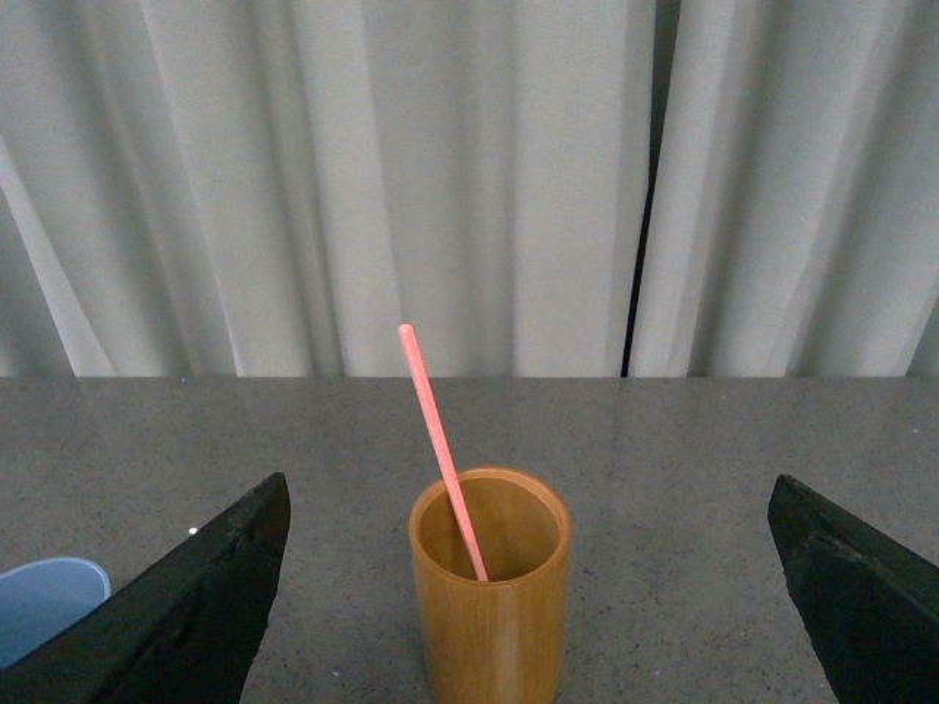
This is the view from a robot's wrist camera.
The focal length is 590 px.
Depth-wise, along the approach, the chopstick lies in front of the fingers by seven inches.
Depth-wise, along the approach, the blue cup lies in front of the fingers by five inches.
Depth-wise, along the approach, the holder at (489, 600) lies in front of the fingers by four inches.
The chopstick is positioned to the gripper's left.
